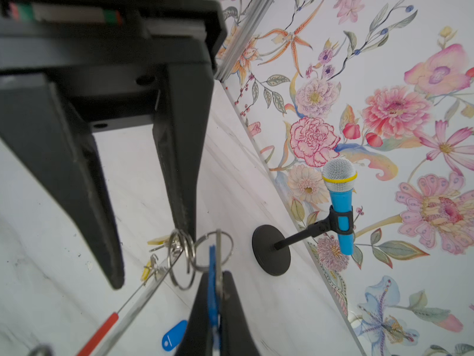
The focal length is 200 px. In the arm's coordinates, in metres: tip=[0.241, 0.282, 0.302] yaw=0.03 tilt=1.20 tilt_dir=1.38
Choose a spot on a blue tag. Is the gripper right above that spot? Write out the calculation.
Blue tag: at (173, 336)
Where the gripper would land: (113, 320)
Gap right in the picture: about 0.093 m
Gap up in the picture: about -0.019 m
Picture right, in the arm's axes = (cos(yaw), sin(yaw)) = (cos(0.03), sin(0.03)) = (1.000, 0.030)
Picture up, in the arm's axes = (-sin(yaw), cos(yaw)) = (-0.030, 1.000)
Move = gap right * picture right + gap up * picture up = 0.093 * (1.000, 0.030) + (-0.019) * (-0.030, 1.000) = (0.094, -0.016) m
Target = tip + move = (0.241, 0.282) + (0.094, -0.016) = (0.335, 0.266) m
Length of the move = sqrt(0.094^2 + (-0.016)^2) = 0.095 m
Lined up (within 0.02 m)? 0.095 >= 0.02, so no
